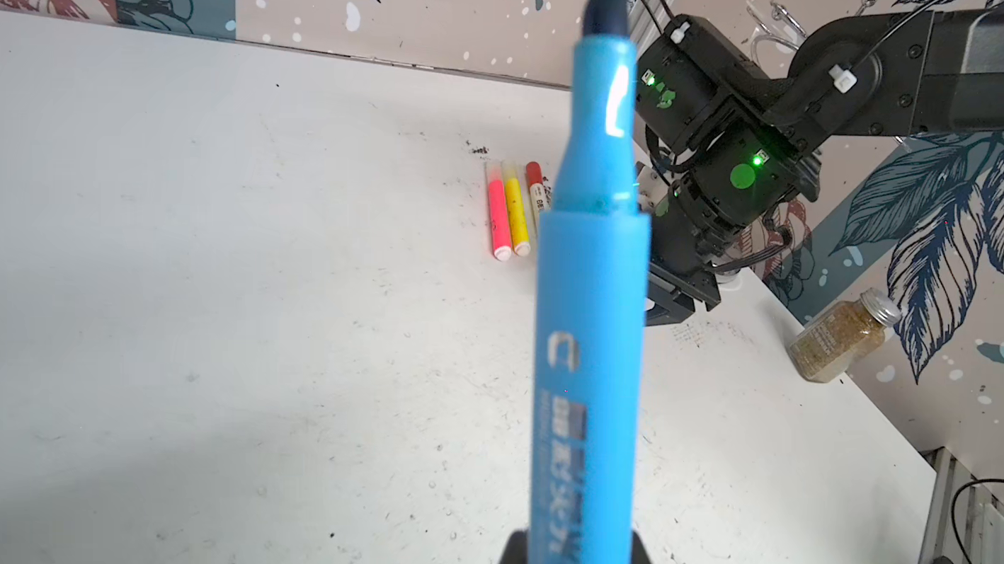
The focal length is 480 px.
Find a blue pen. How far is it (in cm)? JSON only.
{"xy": [604, 325], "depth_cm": 5.7}
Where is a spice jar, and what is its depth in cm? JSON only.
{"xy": [845, 334], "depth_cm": 53.0}
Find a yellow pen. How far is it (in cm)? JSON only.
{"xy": [510, 166], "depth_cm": 53.4}
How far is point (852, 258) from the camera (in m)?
0.658
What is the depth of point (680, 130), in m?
0.317
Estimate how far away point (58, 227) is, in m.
0.265
